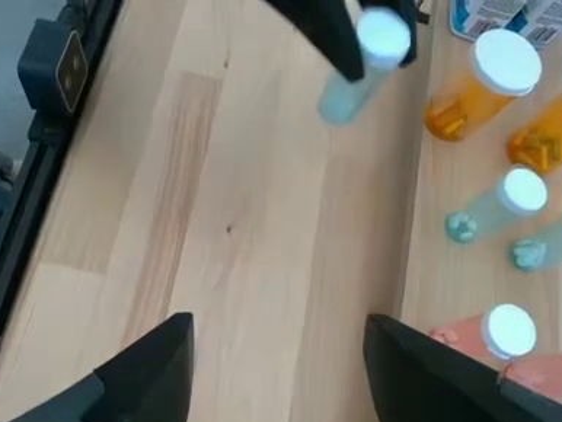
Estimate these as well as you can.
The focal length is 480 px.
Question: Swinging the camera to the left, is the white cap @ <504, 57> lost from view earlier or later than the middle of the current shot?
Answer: earlier

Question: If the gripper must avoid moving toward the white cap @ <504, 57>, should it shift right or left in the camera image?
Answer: left

